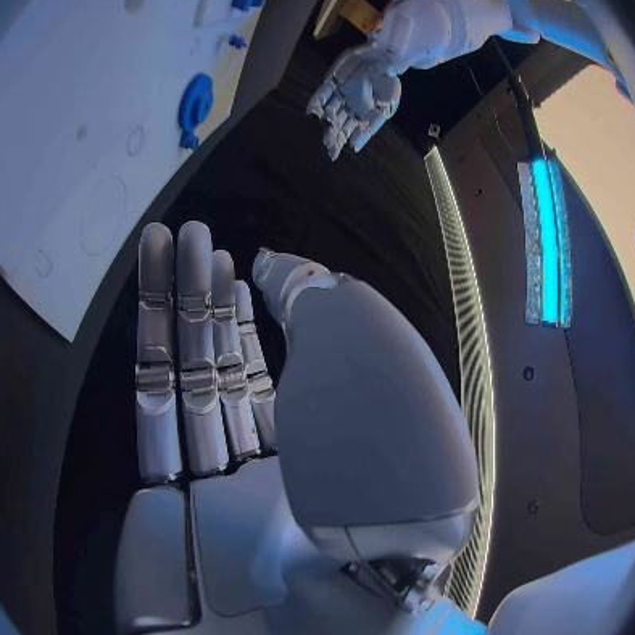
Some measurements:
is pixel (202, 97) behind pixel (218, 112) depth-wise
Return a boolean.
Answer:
false
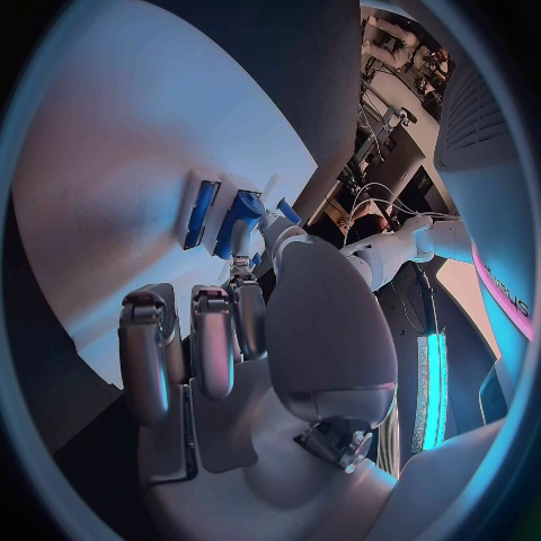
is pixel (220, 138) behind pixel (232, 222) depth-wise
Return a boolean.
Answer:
false
